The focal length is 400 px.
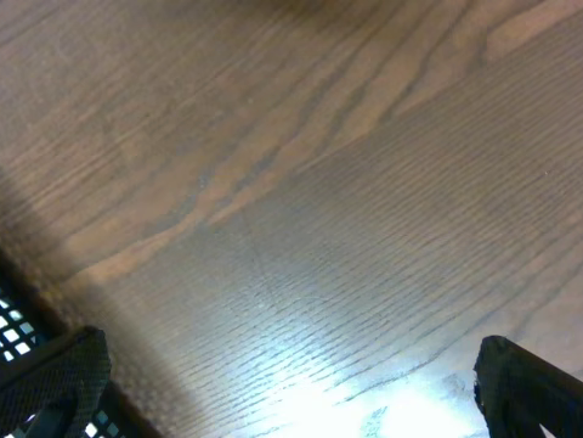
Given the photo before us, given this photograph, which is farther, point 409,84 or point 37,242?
point 37,242

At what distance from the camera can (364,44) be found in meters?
0.265

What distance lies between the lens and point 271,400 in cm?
29.7

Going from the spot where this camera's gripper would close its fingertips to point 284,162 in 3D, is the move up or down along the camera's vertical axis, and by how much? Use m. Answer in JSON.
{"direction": "up", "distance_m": 0.074}

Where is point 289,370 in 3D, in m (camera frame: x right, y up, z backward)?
(-0.001, -0.112, -0.293)

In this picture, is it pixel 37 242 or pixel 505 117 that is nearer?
pixel 505 117

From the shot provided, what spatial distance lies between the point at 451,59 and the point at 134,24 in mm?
220

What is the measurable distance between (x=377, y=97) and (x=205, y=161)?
0.417 feet

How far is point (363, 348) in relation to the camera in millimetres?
287

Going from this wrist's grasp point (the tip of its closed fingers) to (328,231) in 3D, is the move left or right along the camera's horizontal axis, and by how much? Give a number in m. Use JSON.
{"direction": "right", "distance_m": 0.027}

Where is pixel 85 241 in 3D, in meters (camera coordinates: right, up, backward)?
(-0.155, -0.017, -0.295)

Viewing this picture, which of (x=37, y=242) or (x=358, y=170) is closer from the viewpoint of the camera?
(x=358, y=170)

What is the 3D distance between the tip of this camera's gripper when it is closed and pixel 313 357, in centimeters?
20.8

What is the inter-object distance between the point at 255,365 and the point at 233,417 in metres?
0.046

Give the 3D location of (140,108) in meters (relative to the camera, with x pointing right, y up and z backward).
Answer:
(-0.108, 0.079, -0.281)

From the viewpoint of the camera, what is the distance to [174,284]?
11.53 inches

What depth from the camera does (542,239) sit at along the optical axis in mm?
270

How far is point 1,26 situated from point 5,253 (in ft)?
0.551

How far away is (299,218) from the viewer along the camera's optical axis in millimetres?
281

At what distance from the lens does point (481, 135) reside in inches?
10.46

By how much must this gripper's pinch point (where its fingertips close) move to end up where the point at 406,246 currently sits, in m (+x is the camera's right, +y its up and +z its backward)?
(0.081, 0.015, -0.182)

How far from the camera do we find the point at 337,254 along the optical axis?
28.2cm

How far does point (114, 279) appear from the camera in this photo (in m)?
0.296

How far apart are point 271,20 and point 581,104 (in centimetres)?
21.4

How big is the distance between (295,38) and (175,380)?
26.5 cm
